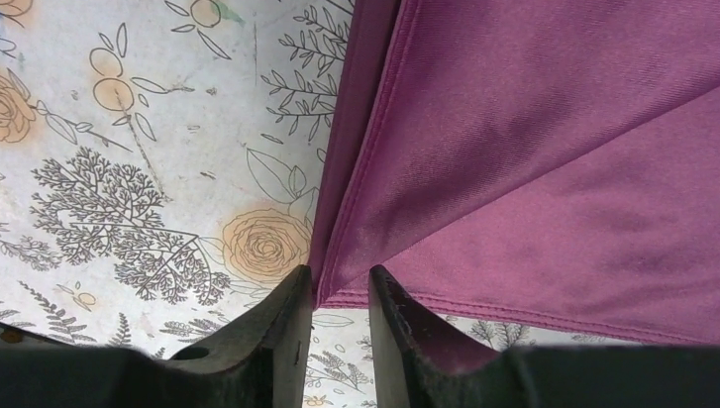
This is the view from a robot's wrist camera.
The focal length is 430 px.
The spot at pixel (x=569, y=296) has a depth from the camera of 19 cm.
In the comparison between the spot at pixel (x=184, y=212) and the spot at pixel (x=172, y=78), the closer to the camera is the spot at pixel (x=172, y=78).
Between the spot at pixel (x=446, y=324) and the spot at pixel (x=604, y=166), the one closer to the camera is the spot at pixel (x=446, y=324).
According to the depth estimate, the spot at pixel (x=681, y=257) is 17 cm from the camera.
